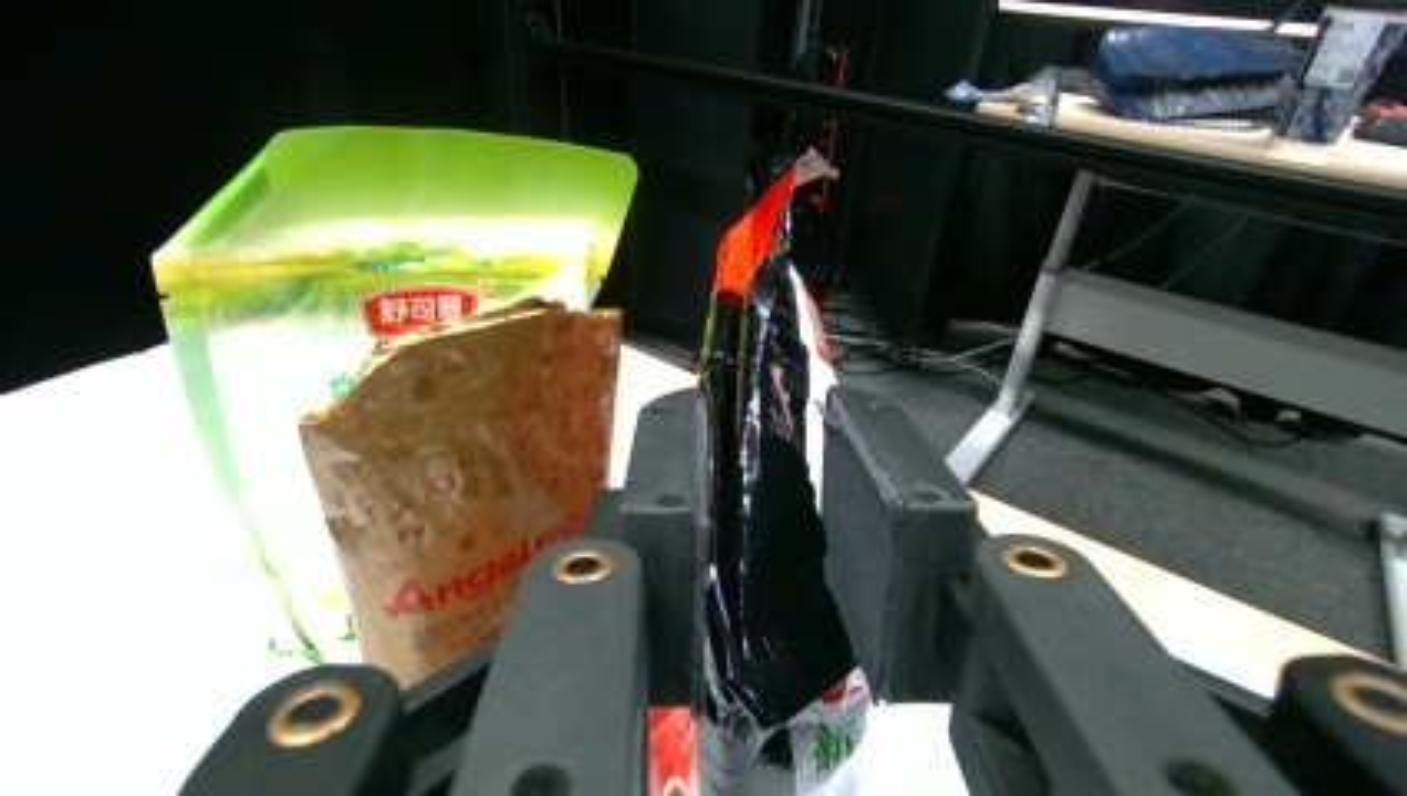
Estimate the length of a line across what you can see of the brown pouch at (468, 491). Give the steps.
Physical span ≈ 7.8 cm
Edges: (329, 531), (604, 454)
Span in the image = √((604 - 329)² + (531 - 454)²) = 286 px
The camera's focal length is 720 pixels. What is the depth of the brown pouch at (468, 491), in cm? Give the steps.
Depth = focal length × physical span / span in the image = 720 × 7.8 / 286 = 19.6 cm
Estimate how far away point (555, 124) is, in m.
1.44
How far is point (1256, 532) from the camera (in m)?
1.42
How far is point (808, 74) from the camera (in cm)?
187.3
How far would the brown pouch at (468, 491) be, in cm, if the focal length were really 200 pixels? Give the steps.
Depth = focal length × physical span / span in the image = 200 × 7.8 / 286 = 5.5 cm
